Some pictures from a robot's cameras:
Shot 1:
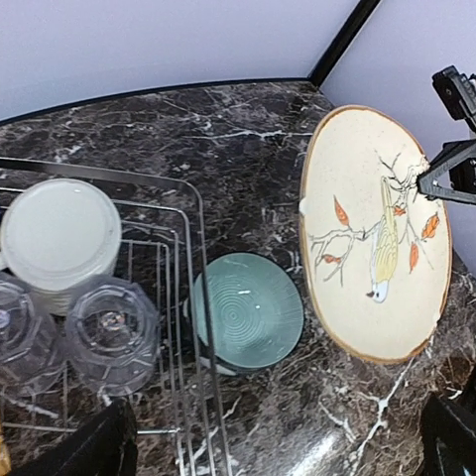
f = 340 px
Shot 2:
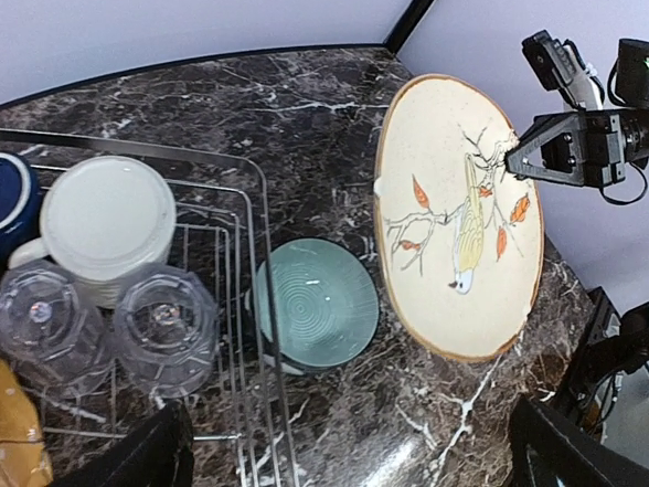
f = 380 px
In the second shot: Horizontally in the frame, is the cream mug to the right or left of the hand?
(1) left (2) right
1
